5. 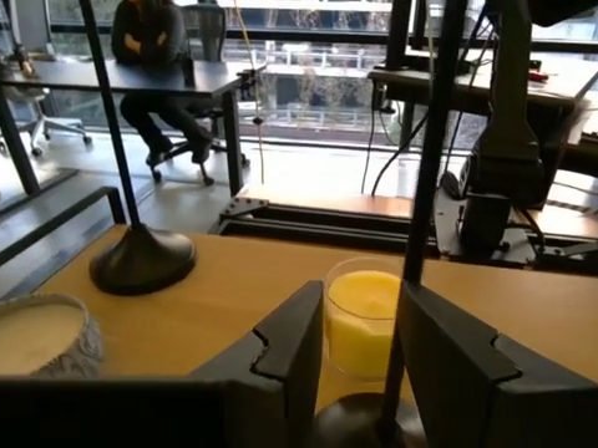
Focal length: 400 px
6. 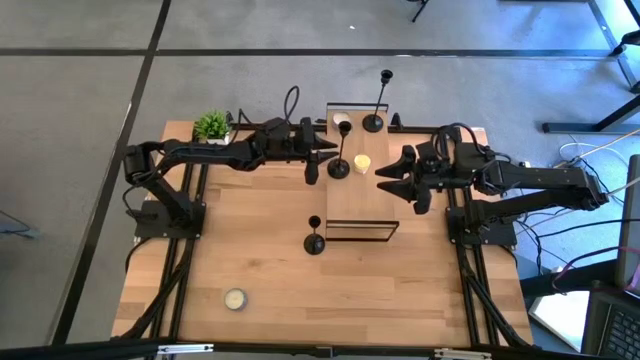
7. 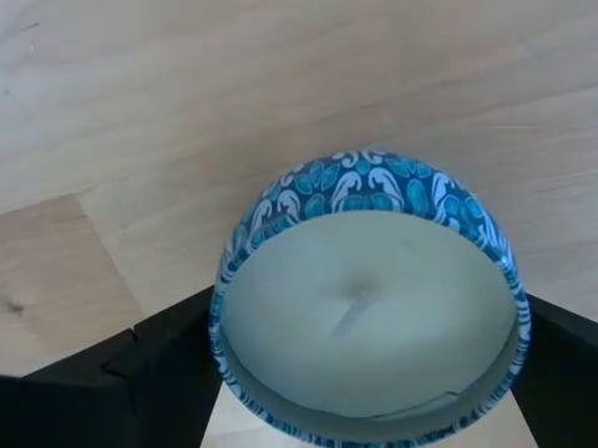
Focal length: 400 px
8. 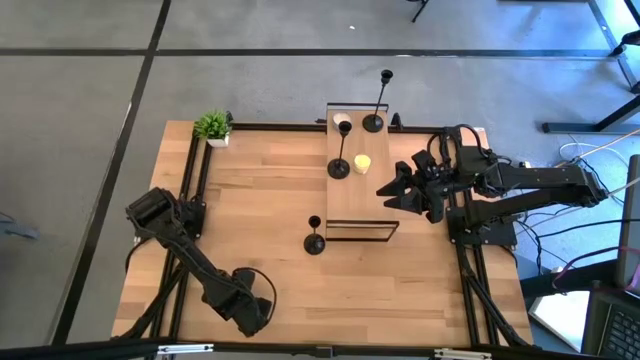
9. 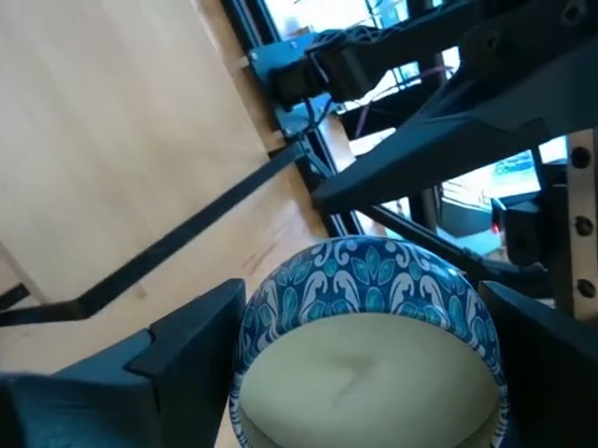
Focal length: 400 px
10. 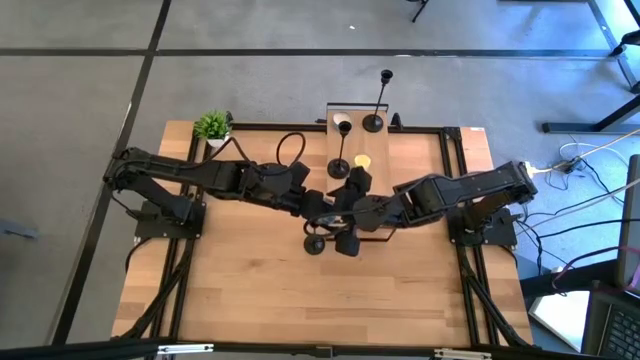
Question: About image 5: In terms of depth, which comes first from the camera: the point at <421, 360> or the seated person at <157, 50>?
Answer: The point at <421, 360> is the nearer one.

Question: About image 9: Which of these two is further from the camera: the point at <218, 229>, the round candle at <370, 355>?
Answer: Looks like the point at <218, 229>.

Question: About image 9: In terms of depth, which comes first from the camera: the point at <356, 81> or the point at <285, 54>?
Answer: The point at <356, 81> is closest.

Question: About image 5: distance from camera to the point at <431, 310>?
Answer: Approximately 8 centimetres.

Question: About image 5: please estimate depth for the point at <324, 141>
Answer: Around 326 centimetres.

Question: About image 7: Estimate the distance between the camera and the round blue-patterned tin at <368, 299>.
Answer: Roughly 8 centimetres from the viewpoint.

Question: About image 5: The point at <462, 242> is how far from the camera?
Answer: 55 centimetres from the camera.

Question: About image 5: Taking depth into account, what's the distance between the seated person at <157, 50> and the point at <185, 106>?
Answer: They're about 51 centimetres apart.

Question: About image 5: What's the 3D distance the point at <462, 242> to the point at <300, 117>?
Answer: I'd say 290 centimetres.

